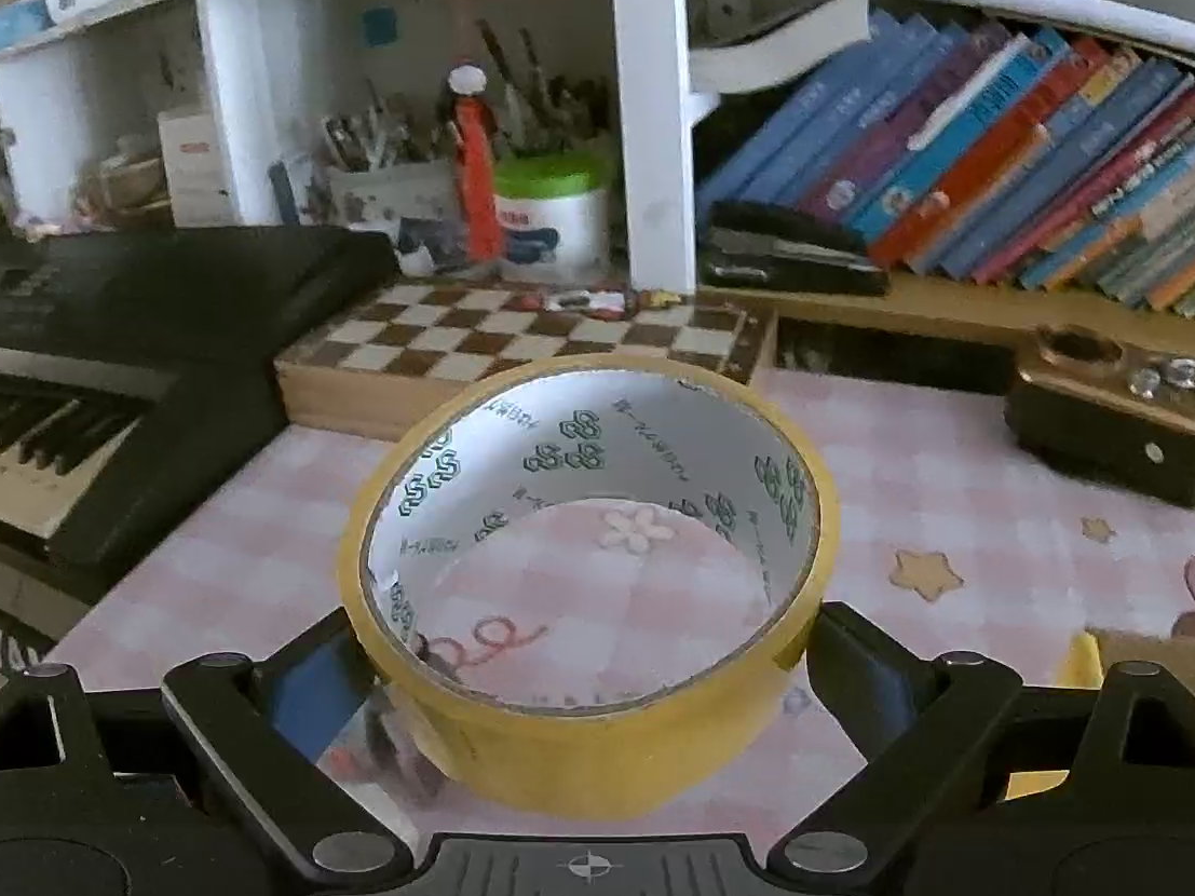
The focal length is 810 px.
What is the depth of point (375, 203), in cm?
70.9
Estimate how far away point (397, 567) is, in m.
0.128
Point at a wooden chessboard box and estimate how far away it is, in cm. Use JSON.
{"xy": [395, 355], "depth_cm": 46.5}
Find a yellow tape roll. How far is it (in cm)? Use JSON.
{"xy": [611, 423], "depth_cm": 15.2}
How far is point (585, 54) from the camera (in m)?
0.710
